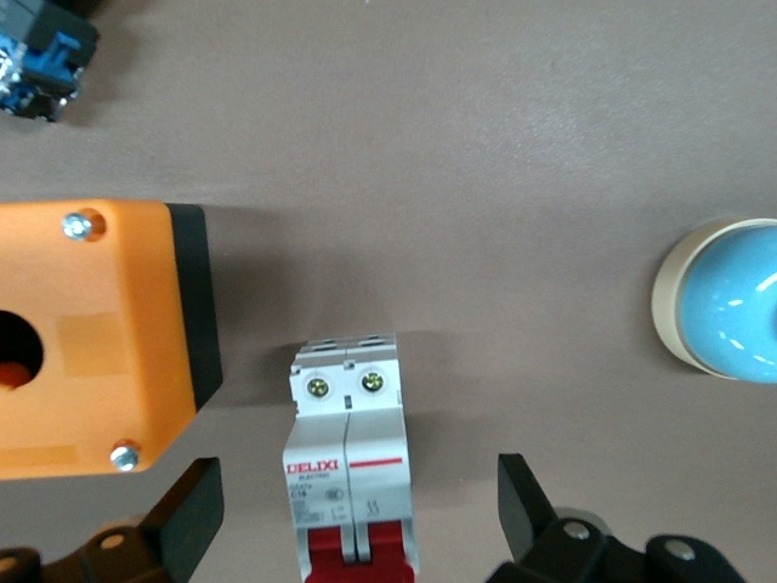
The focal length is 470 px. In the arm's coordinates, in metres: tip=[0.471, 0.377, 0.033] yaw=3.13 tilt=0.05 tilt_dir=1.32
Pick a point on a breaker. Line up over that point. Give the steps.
Breaker: pixel (352, 469)
Spot straight below the gripper: (360, 464)
Offset right in the image ≈ 0.000 m
Offset up in the image ≈ 0.015 m
Image right, in the arm's axes = (cos(yaw), sin(yaw)) = (cos(3.13), sin(3.13)) = (-1.000, 0.012)
Image up, in the arm's axes = (-sin(yaw), cos(yaw)) = (-0.012, -1.000)
Move = offset right × image right + offset up × image up = 0.000 × (-1.000, 0.012) + 0.015 × (-0.012, -1.000) = (0.000, -0.015) m
New position = tip + move = (0.471, 0.377) + (0.000, -0.015) = (0.471, 0.362) m
Distance to move = √(0.000² + (-0.015)²) = 0.015 m
Lined up to begin with (within 0.02 m)? 0.015 < 0.02, so yes
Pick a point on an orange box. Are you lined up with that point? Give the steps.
Orange box: pixel (91, 341)
Spot straight below the gripper: (360, 464)
Offset right in the image ≈ -0.069 m
Offset up in the image ≈ 0.053 m
Image right, in the arm's axes = (cos(yaw), sin(yaw)) = (cos(3.13), sin(3.13)) = (-1.000, 0.012)
Image up, in the arm's axes = (-sin(yaw), cos(yaw)) = (-0.012, -1.000)
Move = offset right × image right + offset up × image up = -0.069 × (-1.000, 0.012) + 0.053 × (-0.012, -1.000) = (0.068, -0.054) m
New position = tip + move = (0.471, 0.377) + (0.068, -0.054) = (0.539, 0.323) m
Distance to move = √(0.068² + (-0.054)²) = 0.087 m
Lined up (within 0.02 m)? 0.087 ≥ 0.02, so no
